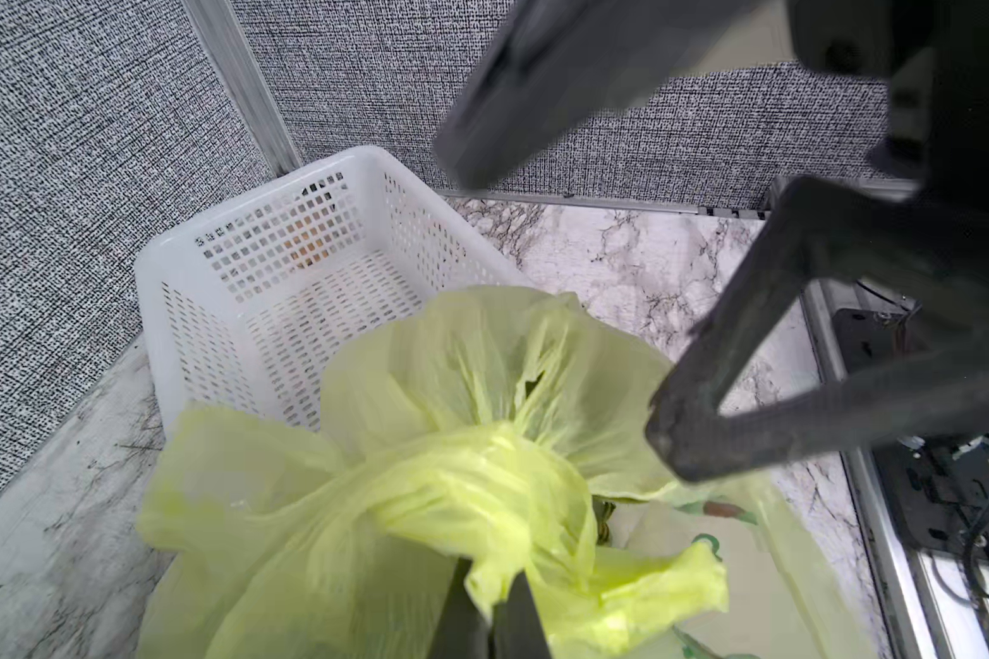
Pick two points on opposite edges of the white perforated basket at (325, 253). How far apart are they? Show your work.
Real size ~ 25.5 cm
Opposite edges: (153, 376), (459, 216)
Apparent size = sqrt((459 - 153)**2 + (376 - 216)**2) = 345 px
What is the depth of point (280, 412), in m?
0.38
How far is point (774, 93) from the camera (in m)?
0.47
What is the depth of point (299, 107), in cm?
60.8
